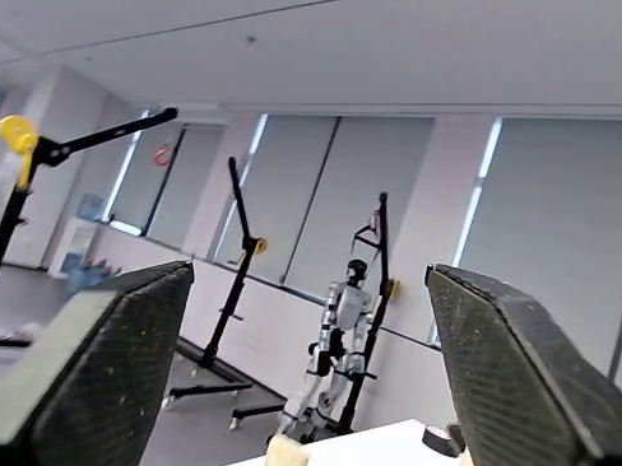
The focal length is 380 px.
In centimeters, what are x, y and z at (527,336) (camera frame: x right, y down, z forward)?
(3.5, 1.7, 6.1)

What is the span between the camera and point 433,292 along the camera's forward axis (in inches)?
3.88

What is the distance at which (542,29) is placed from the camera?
1.952m

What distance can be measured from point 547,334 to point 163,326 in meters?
0.074

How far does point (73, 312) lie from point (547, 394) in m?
0.077

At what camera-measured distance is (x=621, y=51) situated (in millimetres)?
1901

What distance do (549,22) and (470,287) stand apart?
238.3cm

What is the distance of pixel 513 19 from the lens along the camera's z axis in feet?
6.427

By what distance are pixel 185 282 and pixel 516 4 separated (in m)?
2.330

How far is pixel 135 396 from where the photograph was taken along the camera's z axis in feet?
0.238

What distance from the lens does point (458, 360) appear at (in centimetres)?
8.2

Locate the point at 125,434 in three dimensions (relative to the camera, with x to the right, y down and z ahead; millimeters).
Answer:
(-34, 37, 71)

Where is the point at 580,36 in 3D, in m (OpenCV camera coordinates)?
(1.328, -0.969, 1.904)

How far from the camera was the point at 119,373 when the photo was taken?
0.220 feet

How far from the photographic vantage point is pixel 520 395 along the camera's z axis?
6.2 cm

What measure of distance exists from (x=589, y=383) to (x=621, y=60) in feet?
8.516

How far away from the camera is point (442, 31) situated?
2.195 metres

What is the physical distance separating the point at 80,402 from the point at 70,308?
17mm
